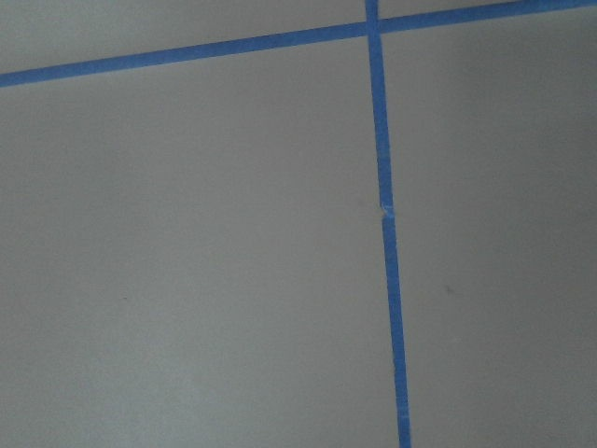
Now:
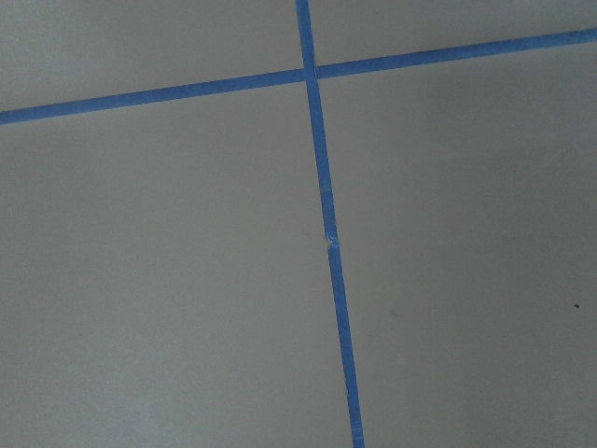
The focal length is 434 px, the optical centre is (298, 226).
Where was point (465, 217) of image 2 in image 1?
[535, 188]
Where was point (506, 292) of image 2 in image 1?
[574, 272]
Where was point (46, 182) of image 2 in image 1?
[93, 140]
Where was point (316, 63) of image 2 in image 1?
[380, 16]
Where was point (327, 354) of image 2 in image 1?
[377, 328]
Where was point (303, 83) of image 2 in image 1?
[365, 38]
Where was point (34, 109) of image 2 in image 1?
[83, 64]
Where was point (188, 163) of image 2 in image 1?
[239, 124]
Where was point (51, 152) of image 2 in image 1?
[99, 109]
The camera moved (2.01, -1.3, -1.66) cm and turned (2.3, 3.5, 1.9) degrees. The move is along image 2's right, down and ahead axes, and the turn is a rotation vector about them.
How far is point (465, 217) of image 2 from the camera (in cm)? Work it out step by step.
In image 1: (535, 188)
Lens distortion: small
With the camera's turn undone = (535, 188) rotated by (-2.3, -3.5, -1.9) degrees = (500, 199)
Shift in x = 500 - 465 = 35 px
Pixels from centre = 500 - 298 = 202 px
Depth = (focal length * move right - pixels from centre * move ahead) / shift = (434 * 2.01 - 202 * (-1.66)) / 35 = (872.34 - (-335.32)) / 35 = 1207.66 / 35 = 34.5 cm
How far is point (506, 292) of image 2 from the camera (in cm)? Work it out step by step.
In image 1: (574, 272)
Lens distortion: small
With the camera's turn undone = (574, 272) rotated by (-2.3, -3.5, -1.9) degrees = (541, 279)
Shift in x = 541 - 506 = 35 px
Pixels from centre = 541 - 298 = 243 px
Depth = (focal length * move right - pixels from centre * move ahead) / shift = (434 * 2.01 - 243 * (-1.66)) / 35 = (872.34 - (-403.38)) / 35 = 1275.72 / 35 = 36.4 cm
